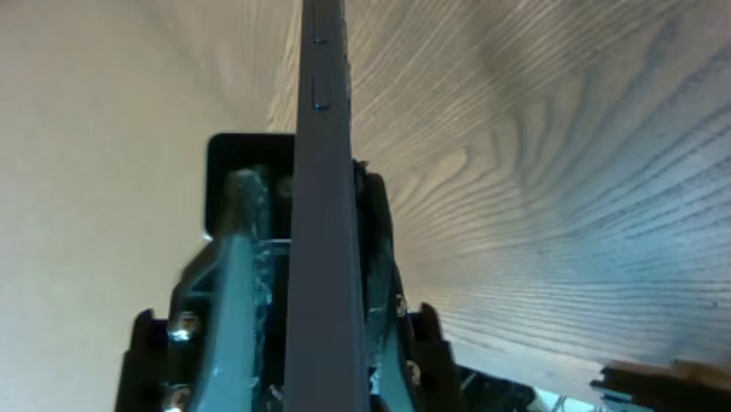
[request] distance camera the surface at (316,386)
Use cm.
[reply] 6.6
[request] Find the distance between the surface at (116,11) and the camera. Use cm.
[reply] 81.7
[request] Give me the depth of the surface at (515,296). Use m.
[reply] 0.483
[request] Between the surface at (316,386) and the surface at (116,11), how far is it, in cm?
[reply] 88.8
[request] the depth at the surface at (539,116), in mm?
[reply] 296
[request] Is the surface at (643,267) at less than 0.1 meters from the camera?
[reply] no
